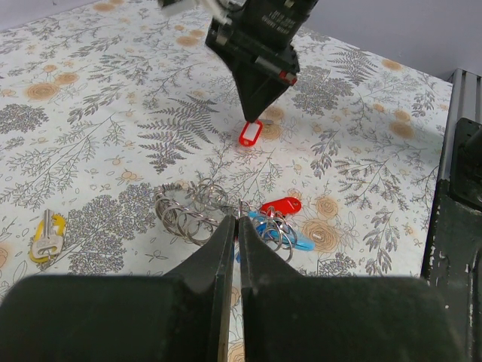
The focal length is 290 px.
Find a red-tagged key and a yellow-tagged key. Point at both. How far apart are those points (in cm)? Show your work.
Red-tagged key: pixel (288, 205), depth ~ 32.6 cm
Yellow-tagged key: pixel (59, 222), depth ~ 28.1 cm
Difference in the image plane ~ 22.9 cm
Depth difference = 32.6 - 28.1 = 4.5 cm
Total distance = sqrt(difference in the image plane**2 + depth difference**2) = sqrt(22.9**2 + 4.5**2) = 23.3 cm
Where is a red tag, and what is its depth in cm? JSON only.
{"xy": [251, 131], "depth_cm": 37.5}
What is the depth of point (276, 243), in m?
0.287
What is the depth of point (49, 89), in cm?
40.3
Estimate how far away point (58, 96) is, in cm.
39.5
